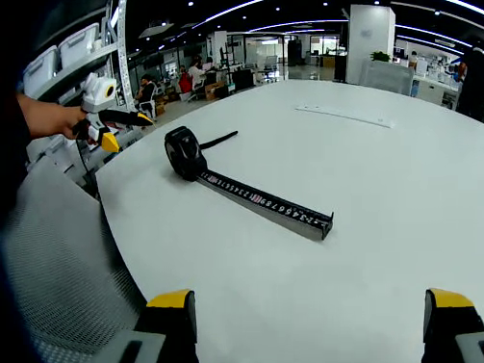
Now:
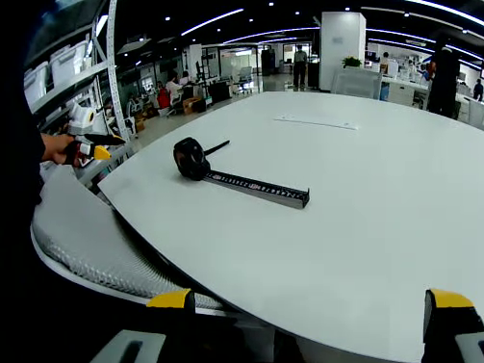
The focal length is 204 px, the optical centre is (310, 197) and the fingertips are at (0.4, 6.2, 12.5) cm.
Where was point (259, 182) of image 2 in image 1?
[264, 194]
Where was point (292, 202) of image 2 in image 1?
[308, 230]
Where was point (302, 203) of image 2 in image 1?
[322, 232]
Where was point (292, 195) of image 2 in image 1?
[307, 220]
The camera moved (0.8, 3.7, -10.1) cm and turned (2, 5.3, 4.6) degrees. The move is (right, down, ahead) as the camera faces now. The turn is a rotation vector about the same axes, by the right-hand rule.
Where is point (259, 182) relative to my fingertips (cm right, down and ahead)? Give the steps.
Match in image 1: (264, 194)
Lens distortion: small
Corrected for the turn = (264, 194) rotated by (-2, -5.3, -4.6) degrees = (244, 206)
Disparity in y = 206 - 182 = 24 px
Pixels from centre = 206 - 197 = 9 px
Depth = (focal length * move down - pixels from centre * move ahead) / disparity = (204 * 3.7 - 9 * (-10.1)) / 24 = (754.8 - (-90.9)) / 24 = 845.7 / 24 = 35.2 cm
Right of the camera ~ -9.1 cm
Down from the camera ~ -2.7 cm
From the fingertips = (right, down, depth) - fingertips = (-9.1, -2.7, 35.2) - (0.4, 6.2, 12.5) = (-9.5, -8.9, 22.7) cm
Would closing now pinch that exact spot? no
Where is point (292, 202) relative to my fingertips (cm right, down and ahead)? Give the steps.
Match in image 1: (308, 230)
Lens distortion: small
Corrected for the turn = (308, 230) rotated by (-2, -5.3, -4.6) degrees = (292, 238)
Disparity in y = 238 - 202 = 36 px
Pixels from centre = 238 - 197 = 41 px
Depth = (focal length * move down - pixels from centre * move ahead) / disparity = (204 * 3.7 - 41 * (-10.1)) / 36 = (754.8 - (-414.1)) / 36 = 1168.9 / 36 = 32.5 cm
Right of the camera = (x - centre x) * depth / focal length = (292 - 310) * 32.5 / 204 = -2.9 cm
Down from the camera = (y - centre y) * depth / focal length = (202 - 197) * 32.5 / 204 = 0.8 cm
From the fingertips = (right, down, depth) - fingertips = (-2.9, 0.8, 32.5) - (0.4, 6.2, 12.5) = (-3.3, -5.4, 20.0) cm
Would closing now pinch that exact spot? no
